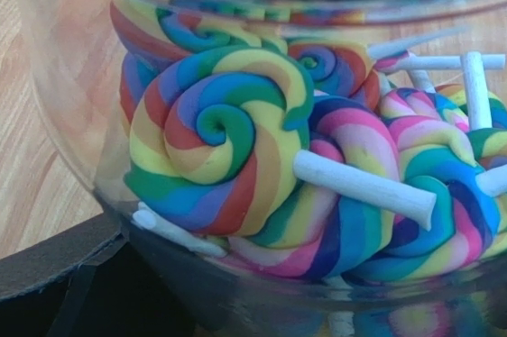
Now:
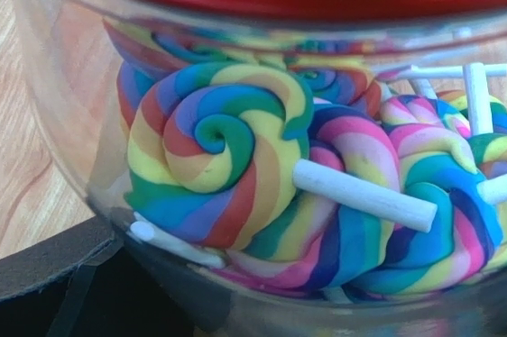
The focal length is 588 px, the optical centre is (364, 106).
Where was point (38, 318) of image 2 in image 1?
on the gripper
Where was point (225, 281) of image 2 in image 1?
moved
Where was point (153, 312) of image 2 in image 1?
on the gripper
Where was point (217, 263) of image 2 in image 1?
moved
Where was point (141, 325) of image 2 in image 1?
on the gripper
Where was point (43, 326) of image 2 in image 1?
on the gripper
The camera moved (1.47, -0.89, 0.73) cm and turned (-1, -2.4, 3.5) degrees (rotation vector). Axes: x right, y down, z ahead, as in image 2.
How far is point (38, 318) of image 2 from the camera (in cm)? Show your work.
Same point in image 1: it moves with the camera, so can't triangulate
Depth by eye ≈ 6.6 cm
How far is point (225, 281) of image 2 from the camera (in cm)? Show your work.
Same point in image 1: it moved, so can't triangulate
Depth by eye ≈ 7.4 cm
